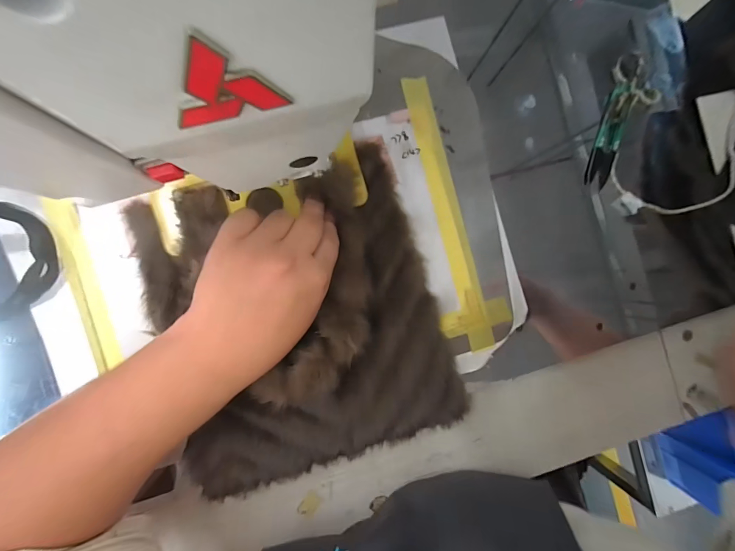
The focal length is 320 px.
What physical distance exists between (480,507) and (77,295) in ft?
1.301

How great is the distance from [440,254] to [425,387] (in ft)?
0.409

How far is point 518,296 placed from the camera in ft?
1.040

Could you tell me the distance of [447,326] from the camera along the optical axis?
313 mm

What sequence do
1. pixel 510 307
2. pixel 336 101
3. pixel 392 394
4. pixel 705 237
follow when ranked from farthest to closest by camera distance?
pixel 705 237, pixel 510 307, pixel 392 394, pixel 336 101

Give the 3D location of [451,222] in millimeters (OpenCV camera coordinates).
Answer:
(81, -51, 313)

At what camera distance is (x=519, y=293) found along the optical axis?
31.7 centimetres

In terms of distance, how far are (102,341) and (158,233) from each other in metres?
0.110

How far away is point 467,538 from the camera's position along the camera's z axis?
0.808 feet

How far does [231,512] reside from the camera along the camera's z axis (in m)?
0.320

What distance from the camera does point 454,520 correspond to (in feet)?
0.880

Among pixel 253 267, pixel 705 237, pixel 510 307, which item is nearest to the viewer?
pixel 253 267

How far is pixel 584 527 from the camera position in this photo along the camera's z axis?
245mm

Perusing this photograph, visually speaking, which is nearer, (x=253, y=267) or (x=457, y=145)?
(x=253, y=267)

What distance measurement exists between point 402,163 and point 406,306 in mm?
137

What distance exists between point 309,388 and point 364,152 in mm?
210

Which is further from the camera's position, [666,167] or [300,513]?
[666,167]

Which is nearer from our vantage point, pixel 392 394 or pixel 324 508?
pixel 392 394

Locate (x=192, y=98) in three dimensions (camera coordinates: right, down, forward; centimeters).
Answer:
(-5.3, -5.4, 9.8)

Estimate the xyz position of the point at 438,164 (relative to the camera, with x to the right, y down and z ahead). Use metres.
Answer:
(0.069, -0.108, 0.313)

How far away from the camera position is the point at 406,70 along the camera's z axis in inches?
12.21

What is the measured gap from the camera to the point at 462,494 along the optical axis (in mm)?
299

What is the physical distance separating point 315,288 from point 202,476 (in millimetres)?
205
